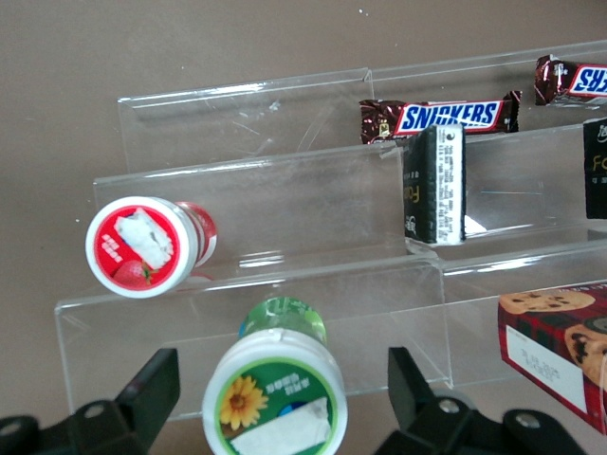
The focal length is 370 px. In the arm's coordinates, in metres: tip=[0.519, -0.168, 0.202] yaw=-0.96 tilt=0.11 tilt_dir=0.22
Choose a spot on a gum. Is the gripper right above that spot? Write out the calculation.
Gum: at (275, 393)
Spot straight below the gripper: (285, 353)
Offset right in the image: about -0.003 m
Offset up in the image: about -0.008 m
Image right, in the arm's axes = (cos(yaw), sin(yaw)) = (cos(-0.96), sin(-0.96)) = (0.574, -0.819)
Image up, in the arm's axes = (-sin(yaw), cos(yaw)) = (0.819, 0.574)
Move = offset right * image right + offset up * image up = -0.003 * (0.574, -0.819) + (-0.008) * (0.819, 0.574) = (-0.008, -0.002) m
Goal = tip + move = (0.519, -0.168) + (-0.008, -0.002) = (0.511, -0.170) m
Length of the move = sqrt((-0.008)^2 + (-0.002)^2) = 0.008 m
Lined up (within 0.02 m)? 0.008 < 0.02, so yes
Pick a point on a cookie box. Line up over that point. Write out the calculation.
Cookie box: at (560, 346)
Spot straight below the gripper: (285, 353)
Offset right in the image: about 0.125 m
Offset up in the image: about -0.002 m
Image right, in the arm's axes = (cos(yaw), sin(yaw)) = (cos(-0.96), sin(-0.96)) = (0.574, -0.819)
Image up, in the arm's axes = (-sin(yaw), cos(yaw)) = (0.819, 0.574)
Move = offset right * image right + offset up * image up = 0.125 * (0.574, -0.819) + (-0.002) * (0.819, 0.574) = (0.070, -0.104) m
Goal = tip + move = (0.519, -0.168) + (0.070, -0.104) = (0.589, -0.272) m
Length of the move = sqrt(0.070^2 + (-0.104)^2) = 0.125 m
Lined up before moving (within 0.02 m)? 0.125 >= 0.02, so no
